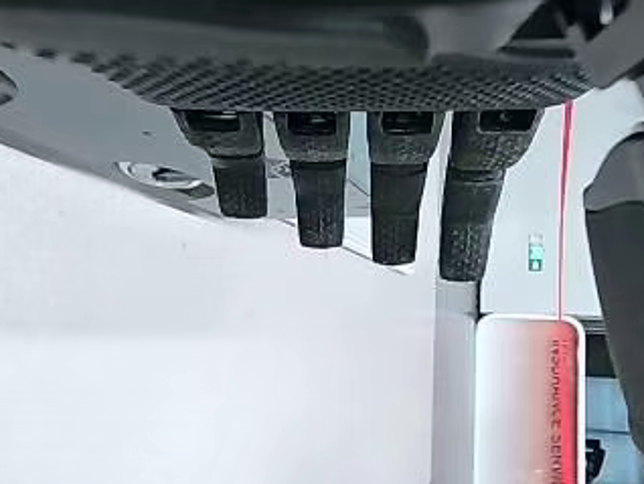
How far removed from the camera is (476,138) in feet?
0.421

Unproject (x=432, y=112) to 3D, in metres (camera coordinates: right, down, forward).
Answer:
(0.020, -0.023, 0.112)

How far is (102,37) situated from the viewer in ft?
0.205

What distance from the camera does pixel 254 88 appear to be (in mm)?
91

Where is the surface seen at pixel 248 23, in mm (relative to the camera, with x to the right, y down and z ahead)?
(-7, -20, 59)

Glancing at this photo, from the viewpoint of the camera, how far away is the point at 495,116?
11.6 centimetres

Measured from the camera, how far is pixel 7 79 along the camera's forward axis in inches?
19.75

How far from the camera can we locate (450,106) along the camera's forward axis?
9.5cm

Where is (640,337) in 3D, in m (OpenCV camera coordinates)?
(0.039, 0.012, 0.073)

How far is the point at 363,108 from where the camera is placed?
9.8cm

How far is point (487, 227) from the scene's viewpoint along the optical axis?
0.560 feet

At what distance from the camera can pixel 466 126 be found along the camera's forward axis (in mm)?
126

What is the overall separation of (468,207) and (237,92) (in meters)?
0.085
